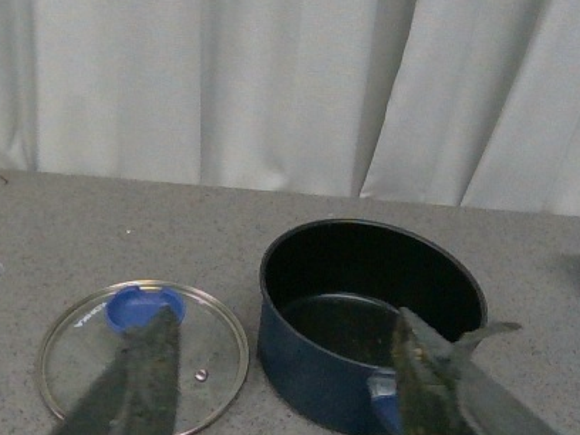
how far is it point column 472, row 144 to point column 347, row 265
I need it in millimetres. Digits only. 273
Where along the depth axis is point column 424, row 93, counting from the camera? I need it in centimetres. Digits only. 63.7
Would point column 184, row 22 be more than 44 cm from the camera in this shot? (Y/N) Y
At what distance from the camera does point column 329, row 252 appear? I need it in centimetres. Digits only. 51.6
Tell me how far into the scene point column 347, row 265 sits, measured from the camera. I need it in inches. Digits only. 20.7
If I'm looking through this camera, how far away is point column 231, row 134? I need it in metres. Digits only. 0.679
